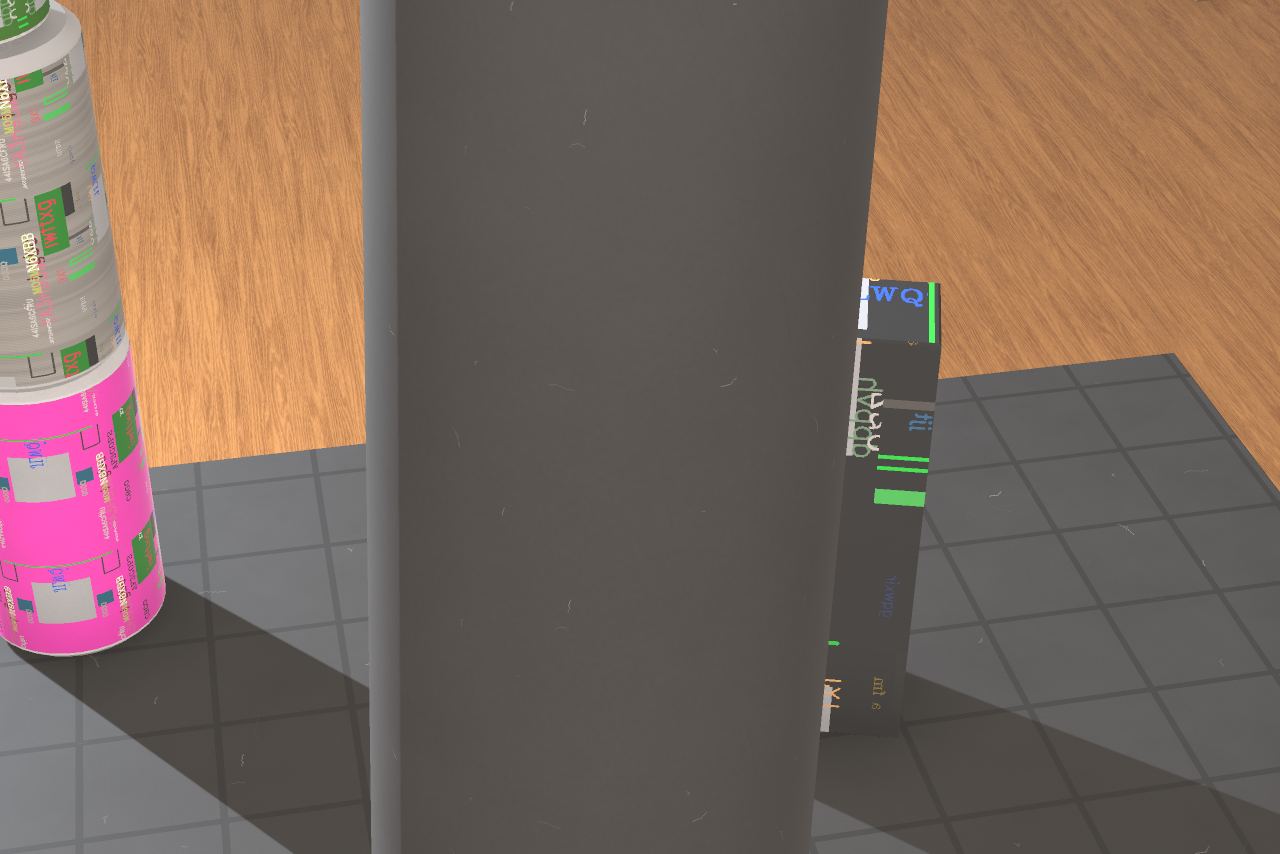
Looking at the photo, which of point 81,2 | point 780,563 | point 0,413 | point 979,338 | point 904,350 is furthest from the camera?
point 81,2

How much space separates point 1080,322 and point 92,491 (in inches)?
71.10

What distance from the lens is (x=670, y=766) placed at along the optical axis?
0.290 metres

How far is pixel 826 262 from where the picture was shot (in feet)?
0.889

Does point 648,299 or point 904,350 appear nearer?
point 648,299

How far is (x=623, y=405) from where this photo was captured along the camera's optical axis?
265 millimetres

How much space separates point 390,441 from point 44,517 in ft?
1.668

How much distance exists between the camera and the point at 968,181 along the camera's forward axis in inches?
106.07

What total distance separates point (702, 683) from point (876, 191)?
2424 mm

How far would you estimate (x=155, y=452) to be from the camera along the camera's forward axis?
2.198 m

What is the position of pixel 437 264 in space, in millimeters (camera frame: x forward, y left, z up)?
(267, 25, 20)

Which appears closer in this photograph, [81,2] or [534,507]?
[534,507]

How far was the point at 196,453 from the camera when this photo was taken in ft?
7.211

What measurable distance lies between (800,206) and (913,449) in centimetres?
44.3

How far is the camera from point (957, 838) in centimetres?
73.3

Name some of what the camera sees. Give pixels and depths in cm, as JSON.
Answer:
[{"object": "can", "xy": [77, 515], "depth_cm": 76.5}]

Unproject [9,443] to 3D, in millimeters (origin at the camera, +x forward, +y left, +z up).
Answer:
(742, 218, -6)

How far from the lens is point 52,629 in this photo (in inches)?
31.13
